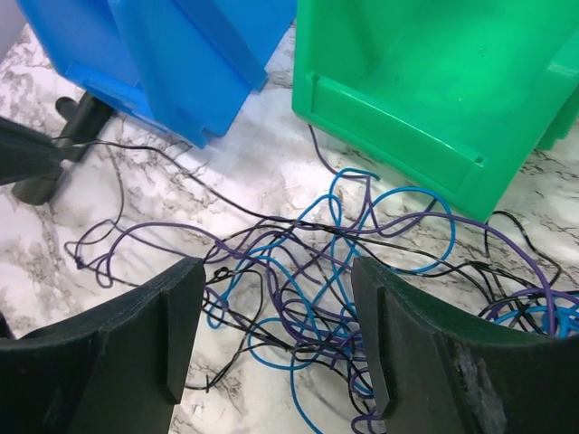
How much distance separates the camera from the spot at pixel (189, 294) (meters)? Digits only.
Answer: 0.125
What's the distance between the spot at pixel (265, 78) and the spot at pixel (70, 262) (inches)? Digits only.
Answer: 8.9
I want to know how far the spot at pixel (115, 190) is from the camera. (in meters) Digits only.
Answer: 0.302
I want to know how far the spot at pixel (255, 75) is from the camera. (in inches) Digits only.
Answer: 9.9
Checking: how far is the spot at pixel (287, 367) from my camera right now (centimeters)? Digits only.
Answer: 19.8
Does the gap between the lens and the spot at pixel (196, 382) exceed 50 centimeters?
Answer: No
